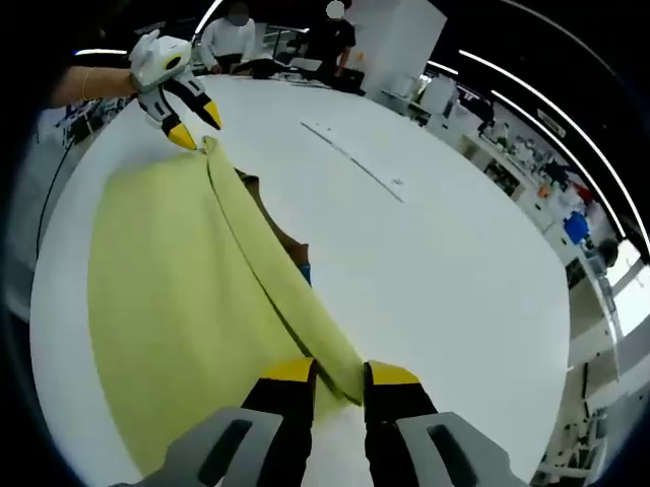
Depth estimate for the spot at pixel (172, 283), please.
Answer: 13.4 cm
What's farther from the viewpoint: the spot at pixel (435, 170) or the spot at pixel (371, 296)?
Answer: The spot at pixel (435, 170)
depth check: the spot at pixel (319, 364) beyond the spot at pixel (300, 206)?
Answer: No
Measured from the camera, is the spot at pixel (218, 363) farther than the spot at pixel (290, 269)?
Answer: No
Give an estimate of the distance between the spot at pixel (371, 296) and the spot at pixel (300, 206).
Answer: 12.2 cm
What's the as-the-crow-flies distance from the spot at pixel (172, 283) to the spot at pixel (319, 364)?
Answer: 12.8 cm
